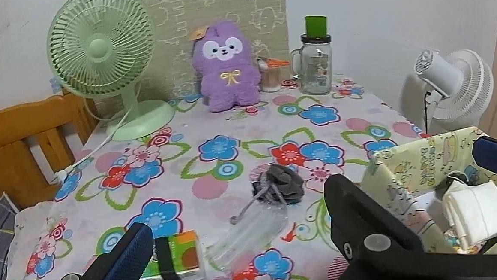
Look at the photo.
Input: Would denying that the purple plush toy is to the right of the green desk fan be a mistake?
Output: yes
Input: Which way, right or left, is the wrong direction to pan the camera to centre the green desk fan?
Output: right
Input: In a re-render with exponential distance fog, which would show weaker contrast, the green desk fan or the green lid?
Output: the green lid
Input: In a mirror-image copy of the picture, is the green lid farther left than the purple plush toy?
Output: yes
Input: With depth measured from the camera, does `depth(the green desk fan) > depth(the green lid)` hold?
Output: no
